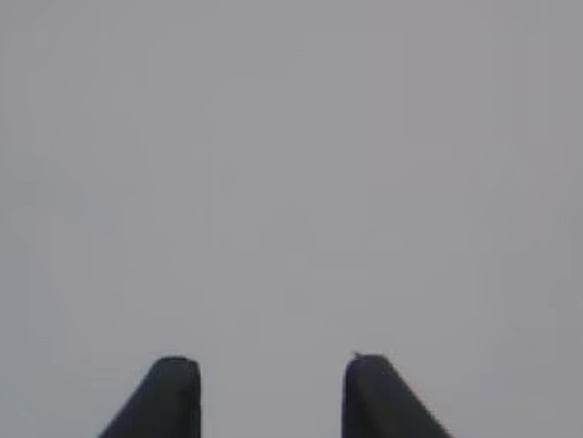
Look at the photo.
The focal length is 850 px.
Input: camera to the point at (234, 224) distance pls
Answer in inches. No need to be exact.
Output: The camera is 27 inches from the point at (234, 224).
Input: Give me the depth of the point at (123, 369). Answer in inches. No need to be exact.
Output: Estimated at 27 inches.
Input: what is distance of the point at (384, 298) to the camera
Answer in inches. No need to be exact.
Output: Estimated at 29 inches.
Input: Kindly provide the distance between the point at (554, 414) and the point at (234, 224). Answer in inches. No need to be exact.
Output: roughly 13 inches
